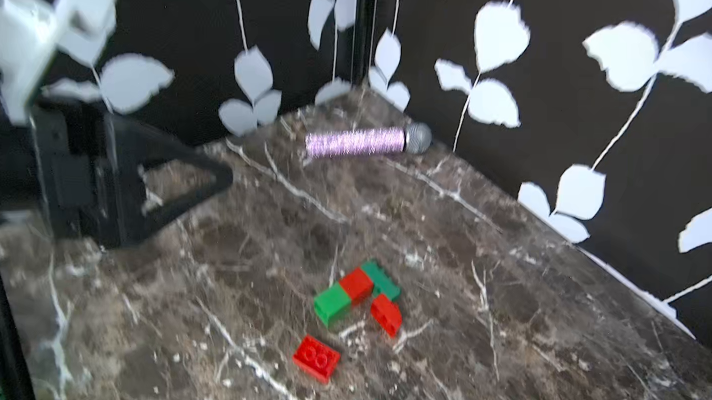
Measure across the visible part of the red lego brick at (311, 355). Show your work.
Physical size ~ 4.9 cm
Edge pixels: (298, 348), (334, 369)
Apparent size = sqrt((334 - 298)**2 + (369 - 348)**2) = 42 px
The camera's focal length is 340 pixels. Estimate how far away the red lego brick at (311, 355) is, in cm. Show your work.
Distance = focal length * physical size / apparent size = 340 * 4.9 / 42 = 39.7 cm
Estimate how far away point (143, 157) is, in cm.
18.6
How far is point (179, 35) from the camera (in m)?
0.538
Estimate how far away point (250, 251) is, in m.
0.499
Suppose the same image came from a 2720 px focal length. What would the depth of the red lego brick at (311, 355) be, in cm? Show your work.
Distance = focal length * physical size / apparent size = 2720 * 4.9 / 42 = 317.3 cm
